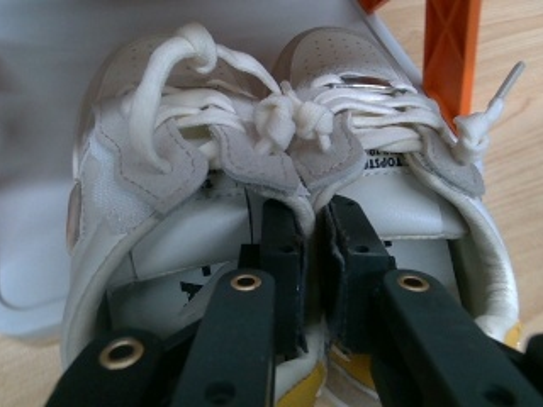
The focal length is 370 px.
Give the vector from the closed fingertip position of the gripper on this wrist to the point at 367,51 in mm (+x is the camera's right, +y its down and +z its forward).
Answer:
(28, -67, 30)

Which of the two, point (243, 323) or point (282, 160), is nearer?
point (243, 323)

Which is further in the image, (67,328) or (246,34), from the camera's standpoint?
(246,34)

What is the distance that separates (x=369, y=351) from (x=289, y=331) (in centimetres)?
1.8

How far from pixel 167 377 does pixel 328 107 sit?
75mm

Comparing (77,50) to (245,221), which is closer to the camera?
(245,221)

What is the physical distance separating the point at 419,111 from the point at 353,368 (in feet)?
0.241

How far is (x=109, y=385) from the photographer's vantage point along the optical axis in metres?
0.051

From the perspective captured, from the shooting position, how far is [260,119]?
97 mm

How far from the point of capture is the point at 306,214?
0.303 ft

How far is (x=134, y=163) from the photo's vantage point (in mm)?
90

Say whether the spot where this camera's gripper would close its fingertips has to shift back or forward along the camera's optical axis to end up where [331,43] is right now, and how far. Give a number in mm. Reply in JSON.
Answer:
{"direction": "forward", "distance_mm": 36}

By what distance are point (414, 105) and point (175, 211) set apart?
0.077 metres

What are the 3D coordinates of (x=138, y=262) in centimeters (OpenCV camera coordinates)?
(-3.3, 1.4, 9.1)

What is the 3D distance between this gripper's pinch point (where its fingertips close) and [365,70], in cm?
5.8

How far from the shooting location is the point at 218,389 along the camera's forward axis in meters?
0.049

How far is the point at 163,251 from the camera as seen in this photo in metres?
0.092

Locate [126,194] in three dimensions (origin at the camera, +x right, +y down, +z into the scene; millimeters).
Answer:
(-35, -2, 88)

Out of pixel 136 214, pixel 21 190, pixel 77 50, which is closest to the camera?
pixel 136 214

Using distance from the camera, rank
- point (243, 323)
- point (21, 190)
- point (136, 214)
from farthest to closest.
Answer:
point (21, 190), point (136, 214), point (243, 323)

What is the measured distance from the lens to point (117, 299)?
0.097 m

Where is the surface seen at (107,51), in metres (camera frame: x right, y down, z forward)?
(-0.096, -0.089, 0.214)

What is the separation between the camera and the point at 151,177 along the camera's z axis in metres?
0.088

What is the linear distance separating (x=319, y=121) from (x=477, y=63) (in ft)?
0.689

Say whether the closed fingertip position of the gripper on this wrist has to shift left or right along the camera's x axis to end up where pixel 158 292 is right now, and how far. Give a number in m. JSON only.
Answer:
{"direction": "left", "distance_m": 0.040}

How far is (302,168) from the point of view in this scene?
0.309 ft

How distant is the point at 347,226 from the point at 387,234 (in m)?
0.021
